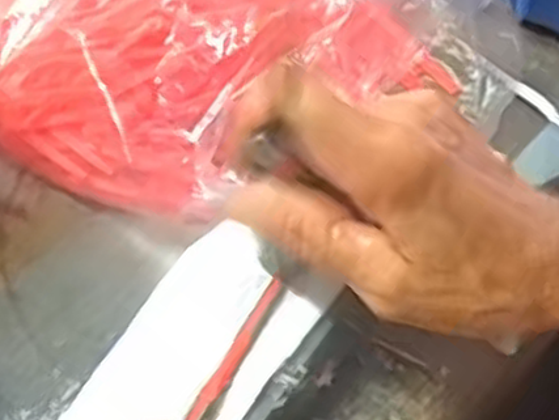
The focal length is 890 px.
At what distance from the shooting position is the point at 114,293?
0.38m

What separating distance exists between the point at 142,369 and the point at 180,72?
130 mm

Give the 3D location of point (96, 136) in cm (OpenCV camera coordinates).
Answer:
(-7.6, -3.0, 38.3)

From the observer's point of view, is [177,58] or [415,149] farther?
[177,58]

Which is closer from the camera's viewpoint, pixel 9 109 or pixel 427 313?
pixel 427 313

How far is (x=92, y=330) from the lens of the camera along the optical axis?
0.37 meters

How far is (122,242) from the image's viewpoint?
391 mm

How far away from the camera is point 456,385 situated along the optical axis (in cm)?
34.0

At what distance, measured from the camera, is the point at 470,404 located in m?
0.34

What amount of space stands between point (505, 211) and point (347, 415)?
12.1 cm

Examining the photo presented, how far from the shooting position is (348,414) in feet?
1.12

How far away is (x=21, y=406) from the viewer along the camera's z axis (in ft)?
1.17

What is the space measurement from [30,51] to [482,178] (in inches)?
8.62

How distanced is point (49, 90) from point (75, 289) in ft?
0.28

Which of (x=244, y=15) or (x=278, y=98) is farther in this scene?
(x=244, y=15)

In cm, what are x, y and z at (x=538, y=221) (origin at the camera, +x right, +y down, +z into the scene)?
(7.8, 0.3, 26.2)

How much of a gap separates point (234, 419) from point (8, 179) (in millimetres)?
180

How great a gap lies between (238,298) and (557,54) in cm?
21.9

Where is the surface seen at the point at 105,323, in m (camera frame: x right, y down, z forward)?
(-0.071, 0.047, 0.372)

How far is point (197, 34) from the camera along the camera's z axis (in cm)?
37.6

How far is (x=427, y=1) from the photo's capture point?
1.262 feet
